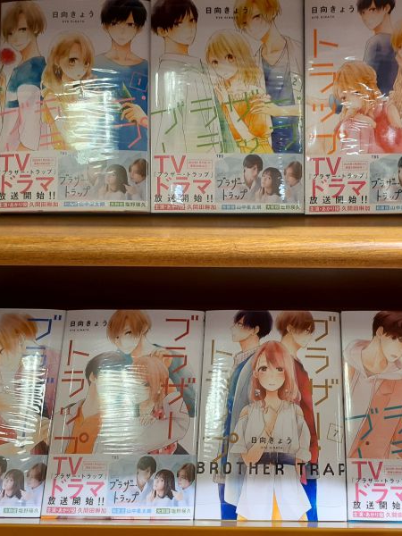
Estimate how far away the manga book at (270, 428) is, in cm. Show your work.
Endpoints: (270, 311), (270, 520)
Real span: about 19.1 cm
Span in the image = 520 - 311 = 209 px
Focal length: about 560 px
Depth = focal length * real span / span in the image = 560 * 19.1 / 209 = 51.2 cm
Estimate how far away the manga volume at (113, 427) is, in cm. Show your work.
Endpoints: (123, 309), (123, 519)
Real span: about 19.2 cm
Span in the image = 519 - 309 = 210 px
Depth = focal length * real span / span in the image = 560 * 19.2 / 210 = 51.2 cm
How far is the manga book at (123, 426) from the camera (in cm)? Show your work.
Endpoints: (123, 309), (123, 519)
Real span: about 19.2 cm
Span in the image = 519 - 309 = 210 px
Depth = focal length * real span / span in the image = 560 * 19.2 / 210 = 51.2 cm
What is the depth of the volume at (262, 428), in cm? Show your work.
Endpoints: (269, 310), (269, 520)
Real span: about 19.1 cm
Span in the image = 520 - 310 = 210 px
Depth = focal length * real span / span in the image = 560 * 19.1 / 210 = 50.9 cm
